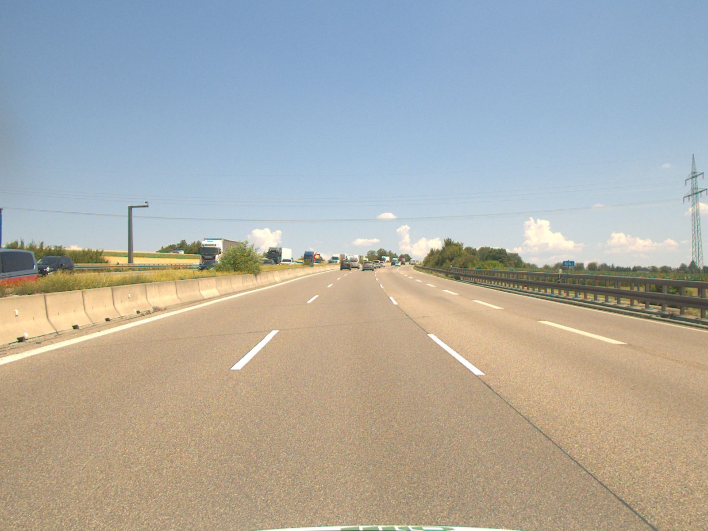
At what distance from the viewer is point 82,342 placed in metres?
13.5

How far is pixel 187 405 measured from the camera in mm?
7673

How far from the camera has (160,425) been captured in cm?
671

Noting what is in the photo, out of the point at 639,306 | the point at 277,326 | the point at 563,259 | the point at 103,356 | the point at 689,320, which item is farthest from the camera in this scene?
the point at 563,259

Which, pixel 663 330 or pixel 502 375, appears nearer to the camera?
pixel 502 375

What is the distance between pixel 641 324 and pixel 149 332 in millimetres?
12921

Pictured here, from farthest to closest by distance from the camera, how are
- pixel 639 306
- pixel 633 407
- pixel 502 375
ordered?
pixel 639 306 → pixel 502 375 → pixel 633 407

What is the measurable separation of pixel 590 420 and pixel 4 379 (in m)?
7.18

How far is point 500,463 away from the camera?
220 inches

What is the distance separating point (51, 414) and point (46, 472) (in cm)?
203

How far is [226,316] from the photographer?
20345 millimetres

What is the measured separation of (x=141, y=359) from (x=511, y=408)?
6.16 m

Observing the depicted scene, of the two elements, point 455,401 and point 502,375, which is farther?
point 502,375

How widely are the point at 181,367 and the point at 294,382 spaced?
86.0 inches

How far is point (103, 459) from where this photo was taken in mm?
5570

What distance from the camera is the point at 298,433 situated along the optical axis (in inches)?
255

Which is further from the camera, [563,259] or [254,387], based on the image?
[563,259]

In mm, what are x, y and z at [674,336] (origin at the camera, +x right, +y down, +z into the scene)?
(7316, 1545, 16281)

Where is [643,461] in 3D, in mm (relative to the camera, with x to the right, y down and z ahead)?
(2324, 1499, 5731)

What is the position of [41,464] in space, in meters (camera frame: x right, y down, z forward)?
(-2.32, 1.41, 5.34)

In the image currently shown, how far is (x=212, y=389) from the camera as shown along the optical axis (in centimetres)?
864

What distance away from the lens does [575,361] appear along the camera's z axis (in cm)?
1171

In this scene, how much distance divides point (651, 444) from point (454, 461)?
6.27 ft
